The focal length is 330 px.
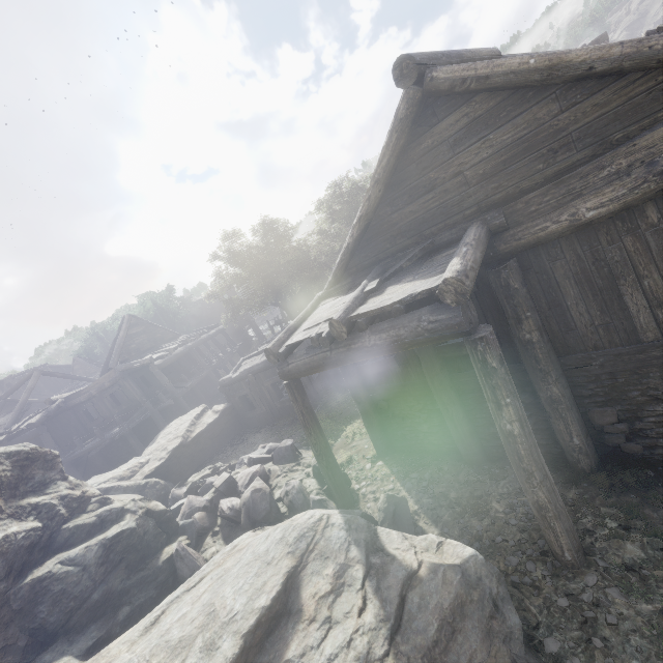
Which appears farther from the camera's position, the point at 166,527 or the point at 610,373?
the point at 166,527

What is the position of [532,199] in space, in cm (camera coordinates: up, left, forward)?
(215, -328, 540)

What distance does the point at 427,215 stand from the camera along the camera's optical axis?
6.51m

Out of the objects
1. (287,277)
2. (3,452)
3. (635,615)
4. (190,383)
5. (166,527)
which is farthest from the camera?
(287,277)

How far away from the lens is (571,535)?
487 centimetres

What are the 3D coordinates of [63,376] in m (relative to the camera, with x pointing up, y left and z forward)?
(-3.73, 22.14, 27.41)

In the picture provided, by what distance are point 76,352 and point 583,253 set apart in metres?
71.1

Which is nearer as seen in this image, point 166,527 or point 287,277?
point 166,527

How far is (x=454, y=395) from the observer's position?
7.41m

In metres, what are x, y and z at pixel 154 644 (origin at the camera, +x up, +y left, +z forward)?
(-4.61, 2.60, 4.88)

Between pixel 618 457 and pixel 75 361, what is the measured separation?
56.3 meters

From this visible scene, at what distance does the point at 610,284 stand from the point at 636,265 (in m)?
0.40

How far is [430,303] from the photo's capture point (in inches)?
277

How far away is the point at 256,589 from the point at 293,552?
70 cm

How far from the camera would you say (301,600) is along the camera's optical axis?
15.6 ft

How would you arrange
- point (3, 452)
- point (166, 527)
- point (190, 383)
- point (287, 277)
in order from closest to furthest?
point (3, 452), point (166, 527), point (190, 383), point (287, 277)

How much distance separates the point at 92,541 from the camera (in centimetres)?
703

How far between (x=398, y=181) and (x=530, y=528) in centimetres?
674

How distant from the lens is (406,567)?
4.81m

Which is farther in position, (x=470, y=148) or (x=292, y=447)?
(x=292, y=447)

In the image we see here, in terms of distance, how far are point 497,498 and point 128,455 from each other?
22919 millimetres

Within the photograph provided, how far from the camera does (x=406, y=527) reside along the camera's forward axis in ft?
22.0

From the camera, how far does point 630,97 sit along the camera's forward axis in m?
4.34
